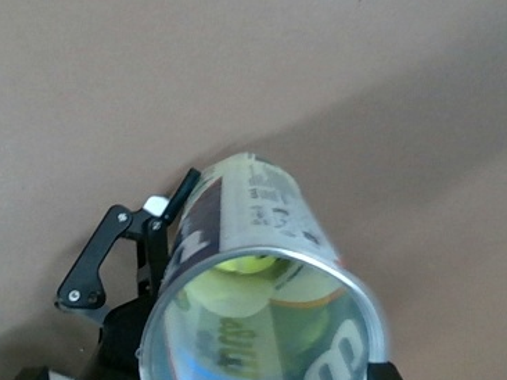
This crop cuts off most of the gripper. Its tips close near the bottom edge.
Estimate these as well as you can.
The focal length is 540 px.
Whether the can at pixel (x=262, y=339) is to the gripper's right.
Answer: yes
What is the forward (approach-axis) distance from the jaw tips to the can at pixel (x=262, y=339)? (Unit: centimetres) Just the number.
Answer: 5.5
